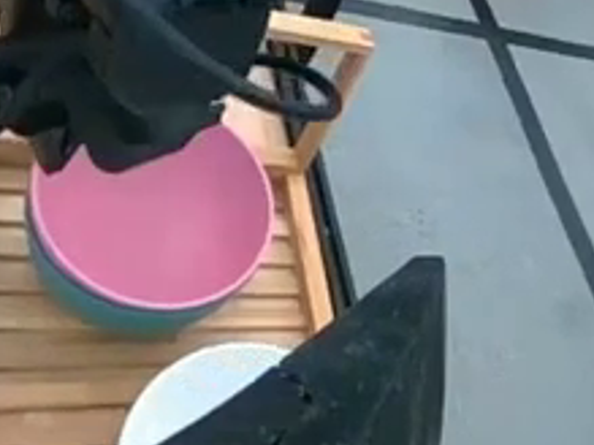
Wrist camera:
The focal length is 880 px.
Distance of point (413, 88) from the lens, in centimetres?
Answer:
222.6 cm
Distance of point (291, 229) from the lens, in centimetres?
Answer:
70.7 cm
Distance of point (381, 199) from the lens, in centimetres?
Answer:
194.6 cm
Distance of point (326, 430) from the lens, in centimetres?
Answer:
6.5 cm
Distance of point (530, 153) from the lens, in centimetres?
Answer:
222.1 cm
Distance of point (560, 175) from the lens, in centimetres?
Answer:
221.1 cm
